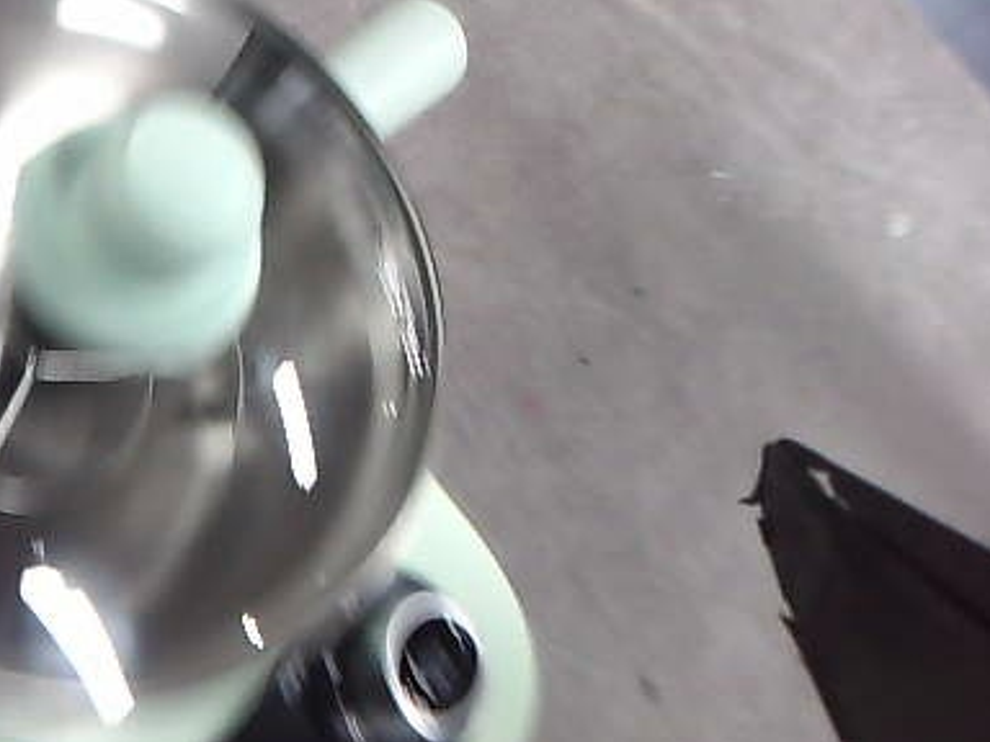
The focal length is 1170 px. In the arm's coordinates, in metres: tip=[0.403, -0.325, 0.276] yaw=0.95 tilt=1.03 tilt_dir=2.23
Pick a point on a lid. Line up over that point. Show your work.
Lid: pixel (34, 331)
Where the gripper would land: (83, 685)
Error right in the image ≈ -0.020 m
Error up in the image ≈ 0.055 m
Image right, in the arm's axes = (cos(yaw), sin(yaw)) = (cos(0.95), sin(0.95)) = (0.582, 0.813)
Image up, in the arm's axes = (-sin(yaw), cos(yaw)) = (-0.813, 0.582)
Move = error right · image right + error up · image up = -0.020 · (0.582, 0.813) + 0.055 · (-0.813, 0.582) = (-0.056, 0.016) m
Target = tip + move = (0.403, -0.325) + (-0.056, 0.016) = (0.347, -0.309) m
Distance to move = √((-0.056)² + 0.016²) = 0.058 m
Lined up already (within 0.02 m)? 0.058 ≥ 0.02, so no
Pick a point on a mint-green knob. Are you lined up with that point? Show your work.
Mint-green knob: pixel (143, 230)
Where the gripper would land: (83, 685)
Error right in the image ≈ -0.008 m, ignoring height (the point only appears right of the landing spot because of the viewpoint)
Error up in the image ≈ 0.064 m
Image right, in the arm's axes = (cos(yaw), sin(yaw)) = (cos(0.95), sin(0.95)) = (0.582, 0.813)
Image up, in the arm's axes = (-sin(yaw), cos(yaw)) = (-0.813, 0.582)
Move = error right · image right + error up · image up = -0.008 · (0.582, 0.813) + 0.064 · (-0.813, 0.582) = (-0.057, 0.031) m
Target = tip + move = (0.403, -0.325) + (-0.057, 0.031) = (0.346, -0.294) m
Distance to move = √((-0.057)² + 0.031²) = 0.065 m
Lined up (within 0.02 m)? 0.065 ≥ 0.02, so no
